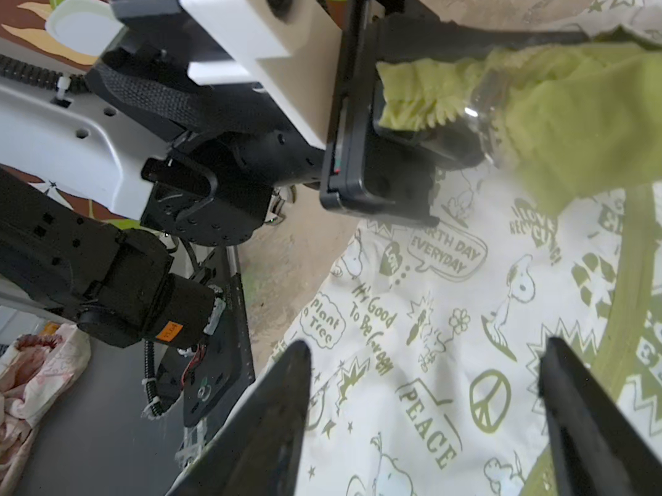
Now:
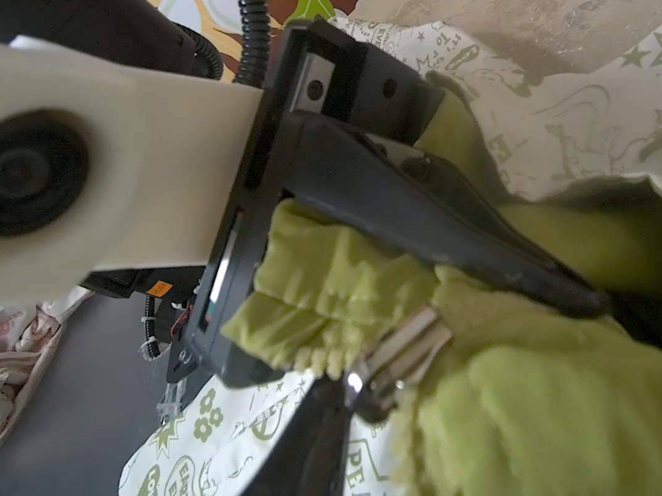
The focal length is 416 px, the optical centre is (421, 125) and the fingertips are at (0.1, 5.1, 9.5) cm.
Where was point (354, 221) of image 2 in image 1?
[428, 53]
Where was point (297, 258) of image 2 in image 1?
[403, 78]
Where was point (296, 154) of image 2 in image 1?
[378, 41]
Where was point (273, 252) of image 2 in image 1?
[388, 81]
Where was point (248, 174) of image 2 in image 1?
[344, 73]
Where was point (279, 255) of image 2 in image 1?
[392, 80]
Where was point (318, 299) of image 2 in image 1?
[425, 92]
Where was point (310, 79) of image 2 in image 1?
[372, 15]
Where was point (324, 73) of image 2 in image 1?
[379, 12]
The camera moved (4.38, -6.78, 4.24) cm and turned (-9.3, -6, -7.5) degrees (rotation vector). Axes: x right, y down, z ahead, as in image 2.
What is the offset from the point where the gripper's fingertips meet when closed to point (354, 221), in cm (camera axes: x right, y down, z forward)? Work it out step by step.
In image 1: (428, 53)
Lens distortion: small
Without the rotation = (428, 53) rotated by (9.3, 6, 7.5) degrees = (487, -15)
Disparity in y = -15 − 221 = -236 px
Pixels from centre = -15 − 125 = -140 px
Depth = (focal length × move down − pixels from centre × move ahead) / disparity = (416 × (-6.78) − (-140) × 4.24) / (-236) = (-2820.48 − (-593.6)) / (-236) = -2226.88 / (-236) = 9.4 cm
Right of the camera ≈ -1.5 cm
Down from the camera ≈ 2.0 cm
From the fingertips = (right, down, depth) − fingertips = (-1.5, 2.0, 9.4) − (0.1, 5.1, 9.5) = (-1.6, -3.1, -0.1) cm
If I closed now, would that point be between the fingertips? no
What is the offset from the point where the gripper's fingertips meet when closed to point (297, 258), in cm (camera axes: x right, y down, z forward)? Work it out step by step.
In image 1: (403, 78)
Lens distortion: small
Without the rotation = (403, 78) rotated by (9.3, 6, 7.5) degrees = (458, 9)
Disparity in y = 9 − 258 = -249 px
Pixels from centre = 9 − 125 = -116 px
Depth = (focal length × move down − pixels from centre × move ahead) / disparity = (416 × (-6.78) − (-116) × 4.24) / (-249) = (-2820.48 − (-491.84)) / (-249) = -2328.64 / (-249) = 9.4 cm
Right of the camera ≈ -2.8 cm
Down from the camera ≈ 2.8 cm
From the fingertips = (right, down, depth) − fingertips = (-2.8, 2.8, 9.4) − (0.1, 5.1, 9.5) = (-2.9, -2.3, -0.1) cm
If I closed now, would that point be between the fingertips? no
